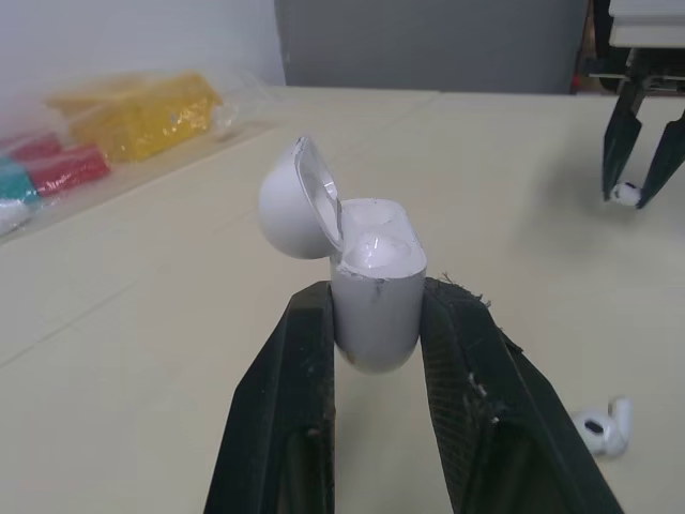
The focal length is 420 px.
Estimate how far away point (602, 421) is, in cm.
14.6
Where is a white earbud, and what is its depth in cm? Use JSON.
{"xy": [605, 433], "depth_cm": 14.3}
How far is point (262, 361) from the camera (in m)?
0.07
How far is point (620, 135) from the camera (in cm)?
25.1
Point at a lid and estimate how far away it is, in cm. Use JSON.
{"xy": [301, 208], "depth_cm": 7.9}
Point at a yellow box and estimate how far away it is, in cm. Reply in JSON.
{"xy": [134, 115], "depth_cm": 45.0}
